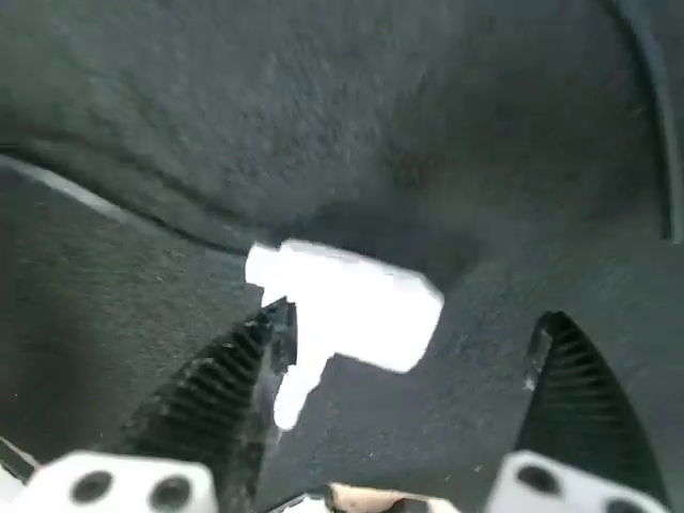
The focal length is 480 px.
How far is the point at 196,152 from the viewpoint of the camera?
13.6cm

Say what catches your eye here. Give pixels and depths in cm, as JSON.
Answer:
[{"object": "plug", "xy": [354, 305], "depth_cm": 14.5}]

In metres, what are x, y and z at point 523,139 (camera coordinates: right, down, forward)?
(0.050, -0.029, 0.130)

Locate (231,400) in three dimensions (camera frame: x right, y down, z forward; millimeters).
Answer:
(-20, 29, 93)

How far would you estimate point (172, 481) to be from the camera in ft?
0.242

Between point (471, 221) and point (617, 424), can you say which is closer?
point (617, 424)

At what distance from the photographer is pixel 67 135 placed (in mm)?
135

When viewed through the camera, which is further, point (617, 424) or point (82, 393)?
point (82, 393)

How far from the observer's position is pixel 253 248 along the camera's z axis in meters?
0.157

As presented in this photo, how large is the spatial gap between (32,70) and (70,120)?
1.5 centimetres

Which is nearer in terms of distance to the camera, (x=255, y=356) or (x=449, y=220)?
(x=255, y=356)

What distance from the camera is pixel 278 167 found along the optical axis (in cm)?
13.8

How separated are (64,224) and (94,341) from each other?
5.4 centimetres

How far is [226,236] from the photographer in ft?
0.505

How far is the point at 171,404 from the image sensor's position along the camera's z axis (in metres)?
0.090

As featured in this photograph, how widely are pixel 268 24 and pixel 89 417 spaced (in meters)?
0.189

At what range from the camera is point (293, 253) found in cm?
14.4

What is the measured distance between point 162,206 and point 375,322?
0.241ft
